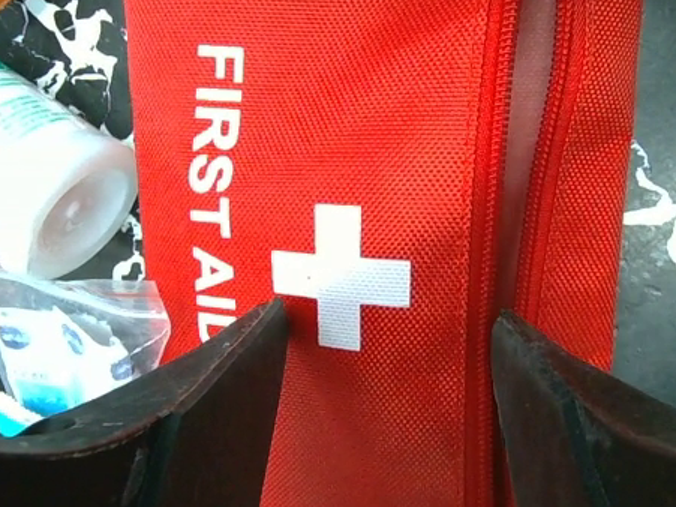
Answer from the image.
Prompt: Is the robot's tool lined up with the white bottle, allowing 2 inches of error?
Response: no

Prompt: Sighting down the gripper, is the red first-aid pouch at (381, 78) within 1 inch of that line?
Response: no

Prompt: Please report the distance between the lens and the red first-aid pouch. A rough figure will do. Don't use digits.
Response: five inches

